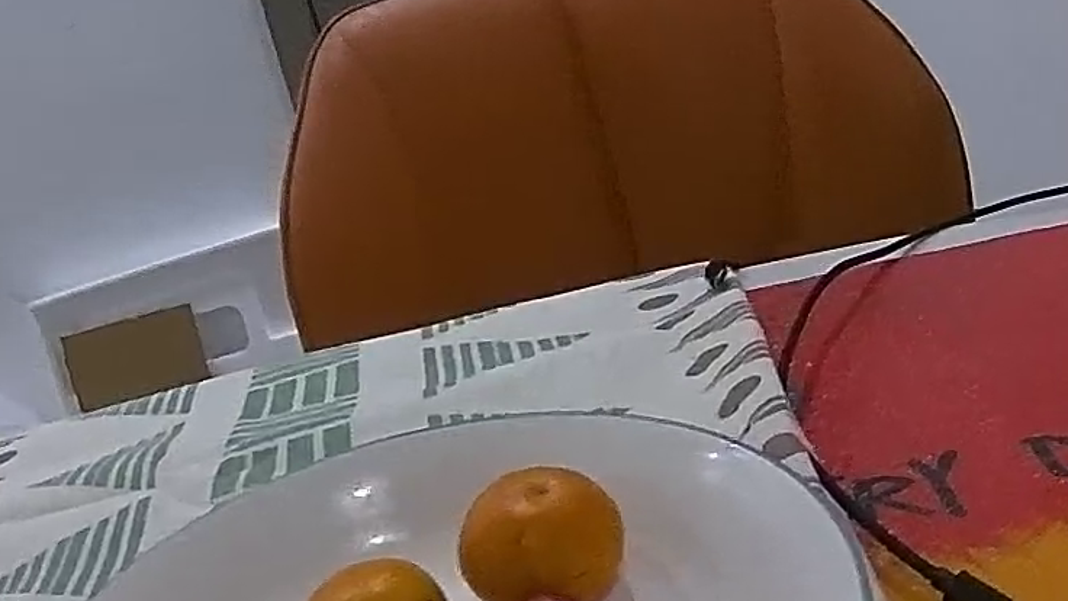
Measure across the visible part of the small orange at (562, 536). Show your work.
True size ≈ 4.2 cm
Edges: (459, 545), (622, 532)
Size in the image = √((622 - 459)² + (545 - 532)²) = 164 px
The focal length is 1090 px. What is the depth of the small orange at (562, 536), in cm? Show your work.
Depth = focal length × true size / size in the image = 1090 × 4.2 / 164 = 27.9 cm
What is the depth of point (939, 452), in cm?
32.4
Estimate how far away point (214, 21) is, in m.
1.593
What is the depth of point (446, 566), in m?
0.312
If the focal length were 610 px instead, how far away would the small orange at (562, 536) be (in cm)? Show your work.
Depth = focal length × true size / size in the image = 610 × 4.2 / 164 = 15.6 cm
